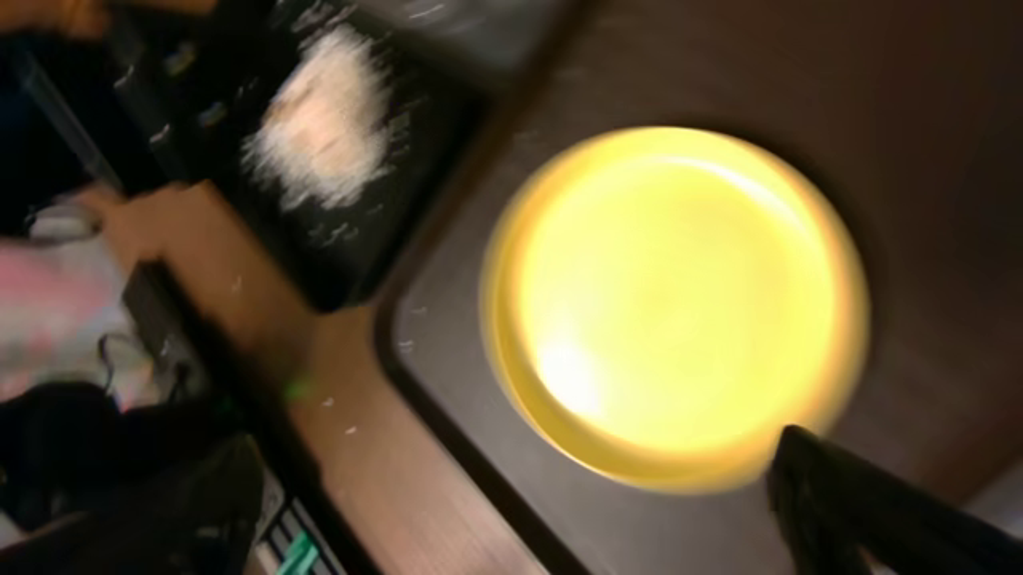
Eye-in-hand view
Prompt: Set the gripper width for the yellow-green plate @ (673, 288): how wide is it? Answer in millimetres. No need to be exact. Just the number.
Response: 200

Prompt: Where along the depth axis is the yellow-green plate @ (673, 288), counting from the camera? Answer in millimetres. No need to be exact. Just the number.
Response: 280

